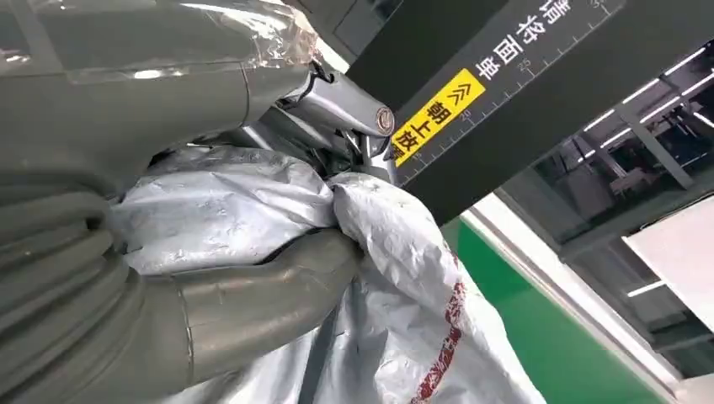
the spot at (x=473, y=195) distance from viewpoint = 28.3 centimeters
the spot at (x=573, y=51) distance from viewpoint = 21.1 centimeters
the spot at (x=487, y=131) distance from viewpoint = 25.2 centimeters
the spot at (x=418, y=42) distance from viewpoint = 23.2 centimeters
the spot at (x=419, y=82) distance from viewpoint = 24.6 centimeters
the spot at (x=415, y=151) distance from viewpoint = 27.5 centimeters
